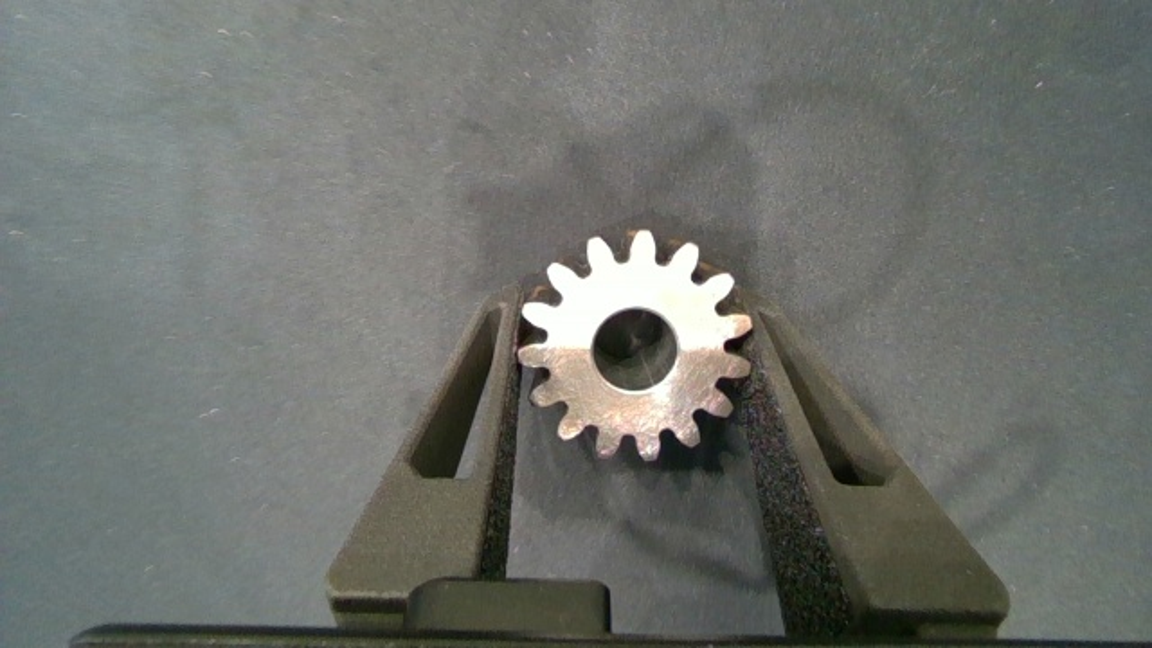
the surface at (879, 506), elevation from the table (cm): 5.9
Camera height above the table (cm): 12.7
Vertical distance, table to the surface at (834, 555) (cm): 6.4
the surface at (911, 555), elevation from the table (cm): 6.6
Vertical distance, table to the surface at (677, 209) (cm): 0.0
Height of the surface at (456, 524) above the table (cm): 6.4
